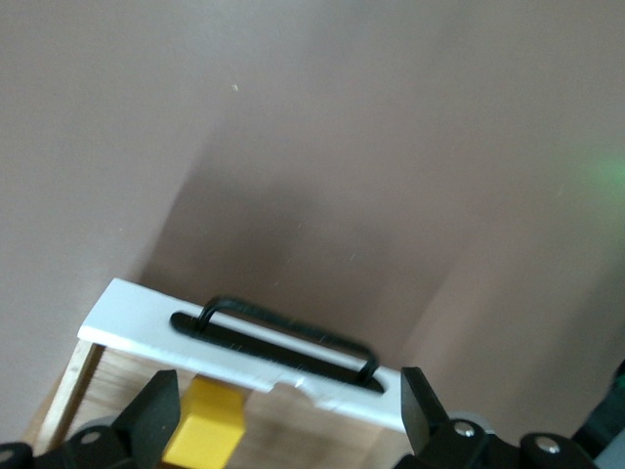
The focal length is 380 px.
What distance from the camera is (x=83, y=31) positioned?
0.348 metres

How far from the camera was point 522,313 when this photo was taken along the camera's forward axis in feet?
1.869

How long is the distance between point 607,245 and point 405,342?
1.099ft

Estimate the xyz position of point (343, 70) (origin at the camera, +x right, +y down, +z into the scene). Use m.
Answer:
(0.030, -0.177, 0.403)

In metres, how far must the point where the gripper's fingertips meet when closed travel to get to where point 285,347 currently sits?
0.170

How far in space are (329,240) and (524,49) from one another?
0.317 meters

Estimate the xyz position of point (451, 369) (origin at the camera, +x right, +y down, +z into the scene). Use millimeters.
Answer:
(211, 207, 581)

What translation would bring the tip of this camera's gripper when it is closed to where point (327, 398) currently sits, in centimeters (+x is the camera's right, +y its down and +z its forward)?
(2.1, 6.9, 13.6)

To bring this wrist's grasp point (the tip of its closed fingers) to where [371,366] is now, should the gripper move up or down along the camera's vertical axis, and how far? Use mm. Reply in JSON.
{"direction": "down", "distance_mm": 59}

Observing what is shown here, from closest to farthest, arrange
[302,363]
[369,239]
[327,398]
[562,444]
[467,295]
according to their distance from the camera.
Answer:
[562,444], [327,398], [302,363], [369,239], [467,295]

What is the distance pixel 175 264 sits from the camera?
0.437 meters

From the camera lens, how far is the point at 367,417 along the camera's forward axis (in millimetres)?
312

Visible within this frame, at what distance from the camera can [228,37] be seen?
1.220 ft

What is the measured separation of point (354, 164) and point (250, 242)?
0.152 m

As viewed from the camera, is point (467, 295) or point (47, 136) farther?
point (467, 295)

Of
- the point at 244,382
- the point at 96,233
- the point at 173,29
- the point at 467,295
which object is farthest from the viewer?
the point at 467,295

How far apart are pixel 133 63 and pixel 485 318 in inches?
21.81

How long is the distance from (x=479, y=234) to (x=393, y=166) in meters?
0.163

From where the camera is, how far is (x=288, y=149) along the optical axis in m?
0.420

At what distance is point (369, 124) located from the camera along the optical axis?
428mm

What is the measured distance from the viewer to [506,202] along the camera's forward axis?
0.498 metres

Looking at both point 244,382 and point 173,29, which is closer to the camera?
point 244,382

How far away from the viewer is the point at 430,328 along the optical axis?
0.544 meters

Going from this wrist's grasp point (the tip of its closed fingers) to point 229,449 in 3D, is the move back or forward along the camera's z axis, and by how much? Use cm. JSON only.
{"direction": "forward", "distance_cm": 14.5}

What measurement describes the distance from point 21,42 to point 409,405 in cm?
43.5

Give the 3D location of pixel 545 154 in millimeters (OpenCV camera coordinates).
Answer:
(298, -105, 484)

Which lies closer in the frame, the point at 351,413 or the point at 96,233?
the point at 351,413
